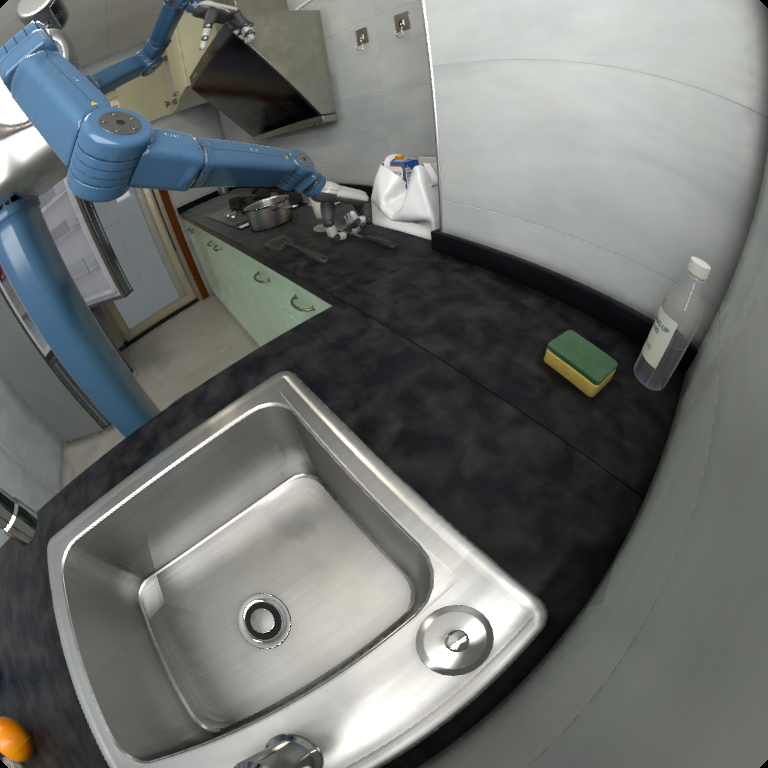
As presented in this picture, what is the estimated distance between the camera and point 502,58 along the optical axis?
31.3 centimetres

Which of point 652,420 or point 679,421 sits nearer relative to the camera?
point 679,421

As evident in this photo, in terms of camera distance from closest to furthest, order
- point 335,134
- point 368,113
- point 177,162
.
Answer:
point 177,162
point 368,113
point 335,134

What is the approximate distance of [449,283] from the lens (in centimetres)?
60.4

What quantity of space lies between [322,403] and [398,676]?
33.0 cm

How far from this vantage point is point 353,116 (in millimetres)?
948

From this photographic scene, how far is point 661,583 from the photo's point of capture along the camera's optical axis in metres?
0.121

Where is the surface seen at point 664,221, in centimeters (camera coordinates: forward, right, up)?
(30.4, 41.1, 23.8)

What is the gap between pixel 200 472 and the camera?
0.409m

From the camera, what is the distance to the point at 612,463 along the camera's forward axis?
0.307 m

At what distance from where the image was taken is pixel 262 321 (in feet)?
4.698

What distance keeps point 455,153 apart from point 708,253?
1.615 feet

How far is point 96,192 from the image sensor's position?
0.255 m

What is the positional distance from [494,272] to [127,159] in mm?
671

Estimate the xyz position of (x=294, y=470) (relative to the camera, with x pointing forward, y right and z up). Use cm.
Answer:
(53.4, -15.5, -15.0)

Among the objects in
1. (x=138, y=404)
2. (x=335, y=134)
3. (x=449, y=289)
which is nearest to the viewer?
(x=449, y=289)

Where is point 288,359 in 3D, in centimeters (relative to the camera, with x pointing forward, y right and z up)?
(49.7, -15.1, 3.9)

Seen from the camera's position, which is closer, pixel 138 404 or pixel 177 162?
pixel 177 162

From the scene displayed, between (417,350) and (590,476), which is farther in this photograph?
(417,350)

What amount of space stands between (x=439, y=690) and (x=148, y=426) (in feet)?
1.745

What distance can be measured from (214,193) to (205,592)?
2.820m

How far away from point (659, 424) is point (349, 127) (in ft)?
4.494

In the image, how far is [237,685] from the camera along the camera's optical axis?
11.37 inches
